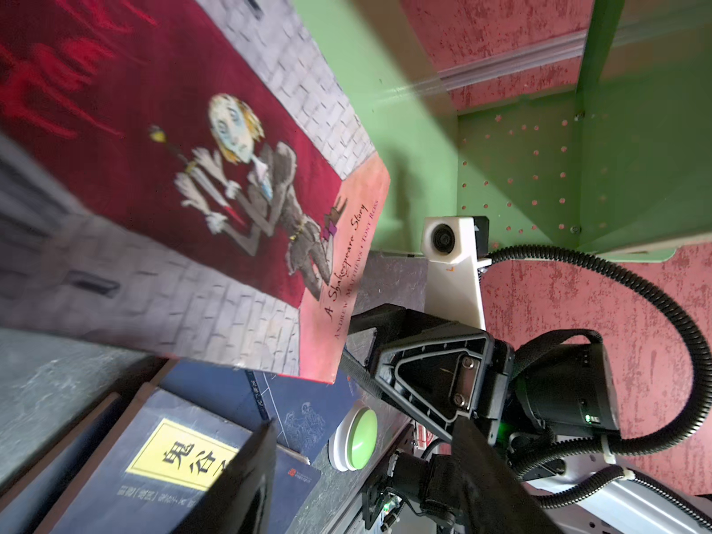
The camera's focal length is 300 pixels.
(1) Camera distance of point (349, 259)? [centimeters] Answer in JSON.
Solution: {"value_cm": 17.5}
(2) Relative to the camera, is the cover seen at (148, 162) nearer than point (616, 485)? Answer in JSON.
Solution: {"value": true}
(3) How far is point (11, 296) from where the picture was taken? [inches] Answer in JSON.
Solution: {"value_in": 2.6}
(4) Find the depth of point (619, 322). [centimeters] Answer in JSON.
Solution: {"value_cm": 60.7}
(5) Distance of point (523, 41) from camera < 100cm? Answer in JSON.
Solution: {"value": true}
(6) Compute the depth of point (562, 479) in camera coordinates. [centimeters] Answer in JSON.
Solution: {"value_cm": 26.6}
